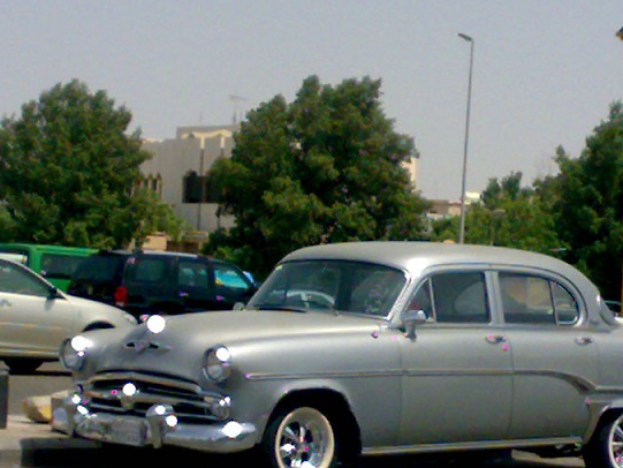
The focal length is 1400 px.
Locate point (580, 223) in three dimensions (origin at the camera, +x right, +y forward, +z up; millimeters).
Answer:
(13066, 67449, 532)

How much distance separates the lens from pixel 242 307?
10989mm

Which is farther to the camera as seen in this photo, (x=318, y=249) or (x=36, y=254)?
(x=36, y=254)

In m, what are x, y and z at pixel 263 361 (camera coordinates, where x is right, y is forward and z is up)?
(-0.31, 8.85, -0.81)

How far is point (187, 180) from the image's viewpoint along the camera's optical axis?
74.4 meters

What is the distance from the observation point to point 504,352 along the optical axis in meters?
10.0

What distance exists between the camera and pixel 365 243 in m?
10.7

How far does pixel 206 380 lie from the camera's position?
8746 mm

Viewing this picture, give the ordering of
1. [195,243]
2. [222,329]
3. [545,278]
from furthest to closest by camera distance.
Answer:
[195,243], [545,278], [222,329]

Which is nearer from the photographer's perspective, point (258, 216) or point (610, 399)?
point (610, 399)

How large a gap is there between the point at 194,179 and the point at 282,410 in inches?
2580

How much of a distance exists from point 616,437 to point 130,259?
13.0 metres

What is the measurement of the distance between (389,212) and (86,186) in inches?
437

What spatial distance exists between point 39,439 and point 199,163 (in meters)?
63.8

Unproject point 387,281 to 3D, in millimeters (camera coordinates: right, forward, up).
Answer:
(539, 9901, -339)

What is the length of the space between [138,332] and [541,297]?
318cm

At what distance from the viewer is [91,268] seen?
75.2 ft

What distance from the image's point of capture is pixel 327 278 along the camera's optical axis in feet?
33.2

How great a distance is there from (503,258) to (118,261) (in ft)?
42.7

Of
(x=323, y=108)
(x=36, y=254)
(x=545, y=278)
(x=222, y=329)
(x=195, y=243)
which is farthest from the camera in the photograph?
(x=195, y=243)

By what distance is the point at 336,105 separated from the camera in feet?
166

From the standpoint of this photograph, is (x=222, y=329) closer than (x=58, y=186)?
Yes

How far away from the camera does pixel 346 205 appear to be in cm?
4921
